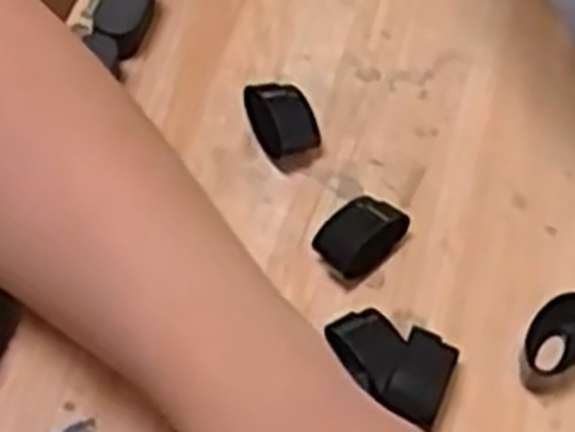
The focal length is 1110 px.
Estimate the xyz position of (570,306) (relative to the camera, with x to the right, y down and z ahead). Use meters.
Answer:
(0.097, 0.031, 0.383)

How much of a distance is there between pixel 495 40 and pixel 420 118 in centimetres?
5.6

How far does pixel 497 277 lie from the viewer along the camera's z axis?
40.4 centimetres

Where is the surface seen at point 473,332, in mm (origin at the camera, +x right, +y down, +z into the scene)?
(65, 40, 389)

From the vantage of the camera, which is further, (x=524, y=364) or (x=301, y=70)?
(x=301, y=70)

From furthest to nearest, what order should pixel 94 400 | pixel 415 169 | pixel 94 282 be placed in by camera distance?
pixel 415 169 → pixel 94 400 → pixel 94 282

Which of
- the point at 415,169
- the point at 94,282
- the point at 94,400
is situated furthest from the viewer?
the point at 415,169

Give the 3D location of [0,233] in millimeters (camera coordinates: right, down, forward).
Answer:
(-85, 5, 328)

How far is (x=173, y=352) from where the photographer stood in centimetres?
28.6

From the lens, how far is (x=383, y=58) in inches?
17.99

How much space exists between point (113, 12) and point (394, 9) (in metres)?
0.12

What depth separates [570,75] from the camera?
459mm

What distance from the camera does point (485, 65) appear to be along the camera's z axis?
0.46 metres

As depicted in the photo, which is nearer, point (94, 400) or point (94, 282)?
point (94, 282)

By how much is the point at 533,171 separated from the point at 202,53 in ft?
0.47

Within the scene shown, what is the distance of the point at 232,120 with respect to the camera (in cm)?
43.8

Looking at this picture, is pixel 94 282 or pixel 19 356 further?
pixel 19 356

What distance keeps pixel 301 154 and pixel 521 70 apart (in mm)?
105

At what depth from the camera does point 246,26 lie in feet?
1.53

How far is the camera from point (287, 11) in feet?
1.55

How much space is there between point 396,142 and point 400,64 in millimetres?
40

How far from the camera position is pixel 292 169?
0.42m

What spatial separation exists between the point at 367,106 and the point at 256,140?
0.05 metres
